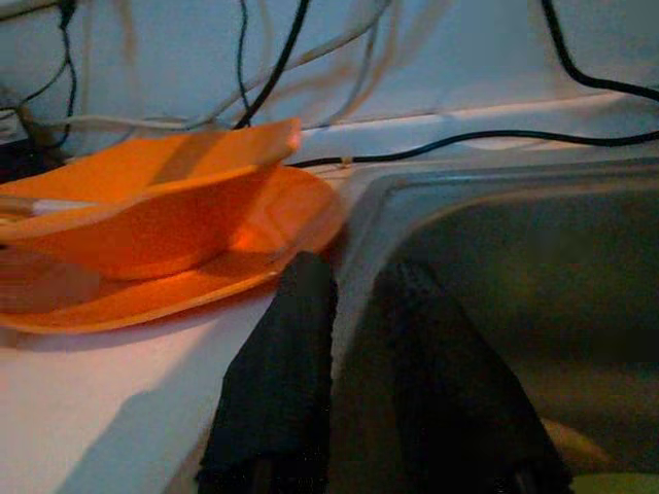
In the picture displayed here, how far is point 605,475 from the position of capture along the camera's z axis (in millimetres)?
255

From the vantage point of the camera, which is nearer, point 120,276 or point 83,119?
point 120,276

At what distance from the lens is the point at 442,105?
35.9 centimetres

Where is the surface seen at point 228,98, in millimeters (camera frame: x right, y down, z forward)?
(-98, -137, 394)

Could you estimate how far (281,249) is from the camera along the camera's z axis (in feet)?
0.773

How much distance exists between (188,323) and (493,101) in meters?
0.297

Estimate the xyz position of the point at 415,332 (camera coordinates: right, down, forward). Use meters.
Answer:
(0.016, 0.017, 0.075)

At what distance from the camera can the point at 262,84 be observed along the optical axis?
1.227ft

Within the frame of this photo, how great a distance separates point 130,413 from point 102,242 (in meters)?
0.077

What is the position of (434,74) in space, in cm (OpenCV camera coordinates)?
(8.8, -14.0, 34.6)

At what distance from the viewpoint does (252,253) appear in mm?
237

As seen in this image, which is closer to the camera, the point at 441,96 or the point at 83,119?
the point at 441,96

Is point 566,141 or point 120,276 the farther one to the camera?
point 566,141

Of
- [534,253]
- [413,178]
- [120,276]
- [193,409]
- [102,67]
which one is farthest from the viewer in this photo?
[102,67]

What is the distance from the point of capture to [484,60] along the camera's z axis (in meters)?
0.329

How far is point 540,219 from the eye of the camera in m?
0.276

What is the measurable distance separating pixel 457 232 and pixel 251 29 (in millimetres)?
250

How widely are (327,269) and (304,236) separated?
144mm

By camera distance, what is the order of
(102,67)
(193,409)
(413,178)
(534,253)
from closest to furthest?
(193,409) < (534,253) < (413,178) < (102,67)

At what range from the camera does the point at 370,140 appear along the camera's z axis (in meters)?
0.381

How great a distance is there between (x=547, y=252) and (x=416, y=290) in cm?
23.8

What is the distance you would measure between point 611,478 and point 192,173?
344mm

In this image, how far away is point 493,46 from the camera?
0.321 meters
